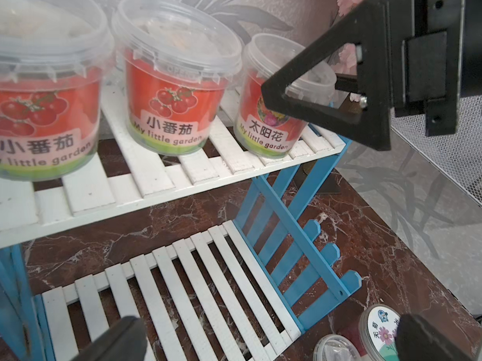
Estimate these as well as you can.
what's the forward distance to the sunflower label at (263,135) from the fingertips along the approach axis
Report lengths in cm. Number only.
13.0

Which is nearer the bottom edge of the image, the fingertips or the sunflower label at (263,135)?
The fingertips.

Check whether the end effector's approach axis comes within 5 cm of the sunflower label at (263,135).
Yes.

